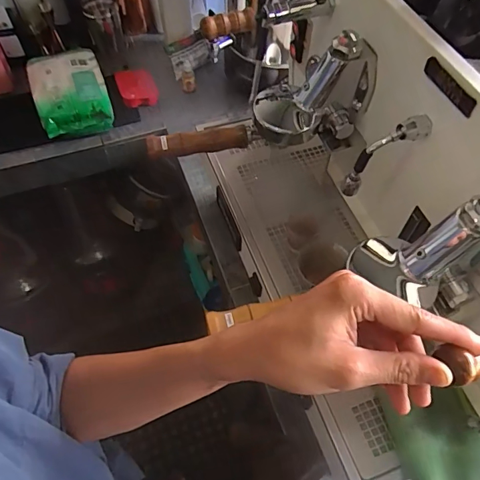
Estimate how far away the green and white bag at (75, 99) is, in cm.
95.7
